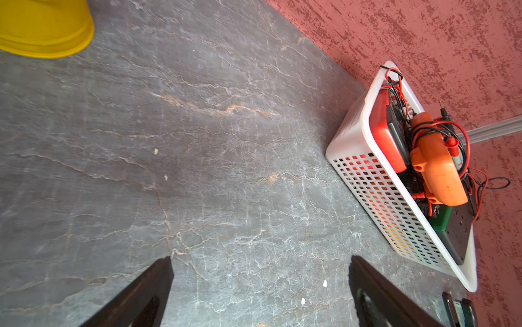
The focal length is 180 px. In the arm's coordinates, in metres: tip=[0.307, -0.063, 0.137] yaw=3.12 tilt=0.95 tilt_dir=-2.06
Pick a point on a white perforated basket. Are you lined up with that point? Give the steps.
White perforated basket: at (356, 157)
Spot straight below the gripper: (196, 249)
Offset right in the picture ≈ 0.217 m
Offset up in the picture ≈ 0.120 m
Picture right, in the arm's axes = (cos(yaw), sin(yaw)) = (cos(3.12), sin(3.12)) = (-1.000, 0.022)
Picture up, in the arm's axes = (-sin(yaw), cos(yaw)) = (-0.022, -1.000)
Move = offset right × picture right + offset up × picture up = 0.217 × (-1.000, 0.022) + 0.120 × (-0.022, -1.000) = (-0.220, -0.115) m
Goal = tip + move = (0.307, -0.063) + (-0.220, -0.115) = (0.087, -0.178) m
Length of the move = √((-0.220)² + (-0.115)²) = 0.248 m
Lined up (within 0.02 m)? 0.248 ≥ 0.02, so no
